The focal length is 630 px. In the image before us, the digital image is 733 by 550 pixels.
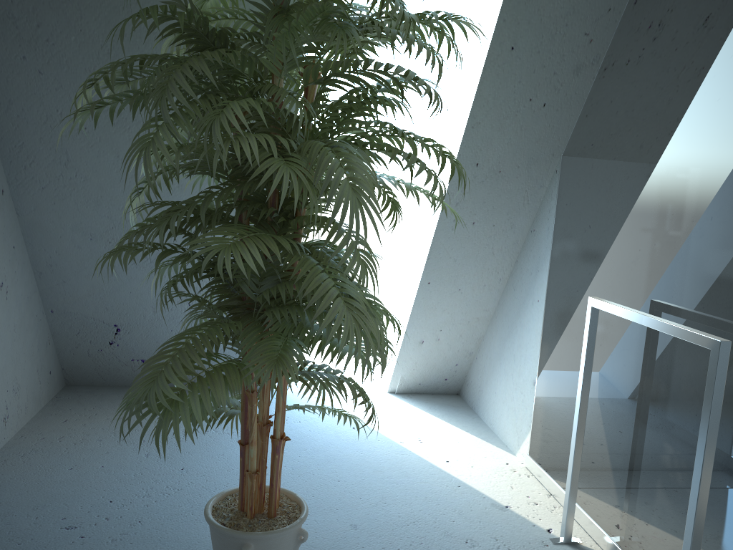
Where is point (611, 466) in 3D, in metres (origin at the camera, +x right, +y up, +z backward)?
(0.83, -0.65, -2.15)

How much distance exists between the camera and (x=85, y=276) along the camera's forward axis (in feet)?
9.54

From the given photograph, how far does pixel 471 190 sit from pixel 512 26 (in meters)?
0.72

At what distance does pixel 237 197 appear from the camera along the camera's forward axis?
58.7 inches

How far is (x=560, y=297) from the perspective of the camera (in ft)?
8.47

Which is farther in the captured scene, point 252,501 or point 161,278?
point 161,278

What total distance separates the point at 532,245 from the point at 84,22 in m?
1.99

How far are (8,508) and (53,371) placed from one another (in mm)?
1176

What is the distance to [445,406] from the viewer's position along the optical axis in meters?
3.57

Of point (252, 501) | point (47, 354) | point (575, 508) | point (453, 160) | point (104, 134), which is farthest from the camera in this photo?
point (47, 354)

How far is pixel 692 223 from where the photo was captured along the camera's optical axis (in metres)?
1.81

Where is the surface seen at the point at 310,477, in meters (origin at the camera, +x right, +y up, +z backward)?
(-0.23, -0.81, -2.56)

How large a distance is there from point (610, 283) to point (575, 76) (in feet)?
2.63

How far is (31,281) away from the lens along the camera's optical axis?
2.85 meters

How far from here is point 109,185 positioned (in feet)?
8.45

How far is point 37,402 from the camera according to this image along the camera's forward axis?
9.90 ft

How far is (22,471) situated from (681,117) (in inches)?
103

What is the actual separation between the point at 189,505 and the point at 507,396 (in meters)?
1.56

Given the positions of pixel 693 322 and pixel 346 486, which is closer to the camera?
pixel 693 322

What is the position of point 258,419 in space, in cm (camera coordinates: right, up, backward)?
(-29, -39, -172)

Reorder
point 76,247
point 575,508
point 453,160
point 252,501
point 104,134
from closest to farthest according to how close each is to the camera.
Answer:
point 453,160 < point 252,501 < point 575,508 < point 104,134 < point 76,247

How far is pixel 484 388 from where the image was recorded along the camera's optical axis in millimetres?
3391

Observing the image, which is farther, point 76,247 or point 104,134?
point 76,247
